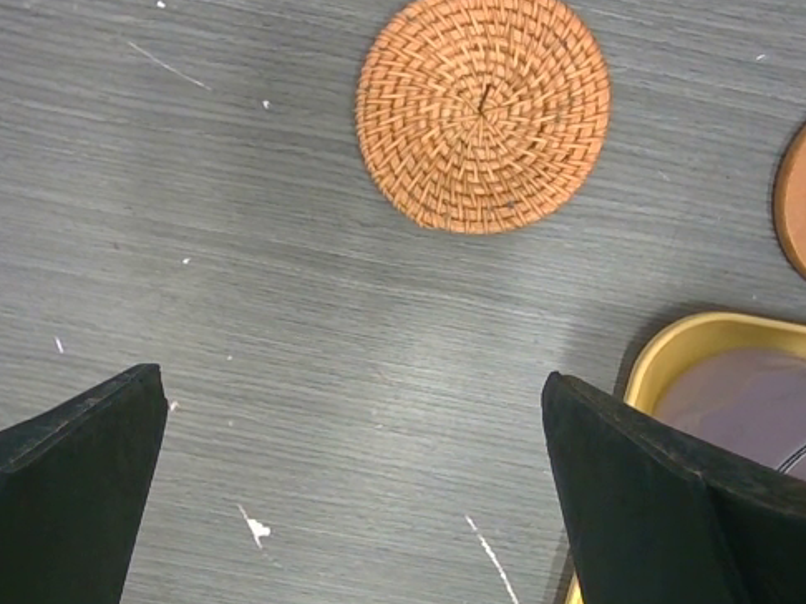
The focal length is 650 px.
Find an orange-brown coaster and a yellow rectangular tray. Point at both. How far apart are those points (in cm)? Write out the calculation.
Orange-brown coaster: pixel (485, 92), depth ≈ 25.3 cm
Yellow rectangular tray: pixel (702, 336), depth ≈ 26.5 cm
Difference in the image plane ≈ 13.3 cm
Depth difference = 26.5 − 25.3 = 1.2 cm
Straight-line distance = √(difference in the image plane² + depth difference²) = √(13.3² + 1.2²) = 13.4 cm
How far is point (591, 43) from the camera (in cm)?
24.7
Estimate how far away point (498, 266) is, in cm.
27.2
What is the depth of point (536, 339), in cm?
27.8
